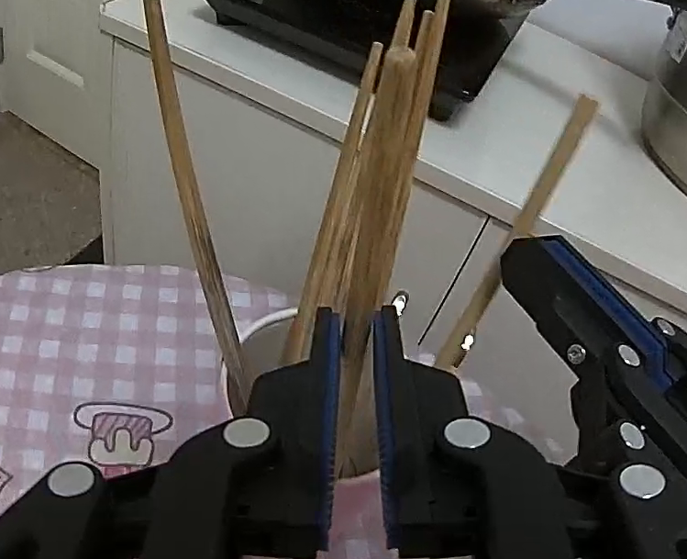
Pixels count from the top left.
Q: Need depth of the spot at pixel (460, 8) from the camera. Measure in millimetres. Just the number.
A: 474
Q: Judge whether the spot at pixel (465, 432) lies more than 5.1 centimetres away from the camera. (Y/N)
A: Y
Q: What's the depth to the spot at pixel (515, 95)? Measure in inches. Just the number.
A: 21.3
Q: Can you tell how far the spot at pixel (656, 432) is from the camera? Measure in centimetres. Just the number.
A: 10.5
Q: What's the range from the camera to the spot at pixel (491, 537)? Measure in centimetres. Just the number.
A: 6.3
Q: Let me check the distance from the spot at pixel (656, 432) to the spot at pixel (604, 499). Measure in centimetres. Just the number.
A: 4.6
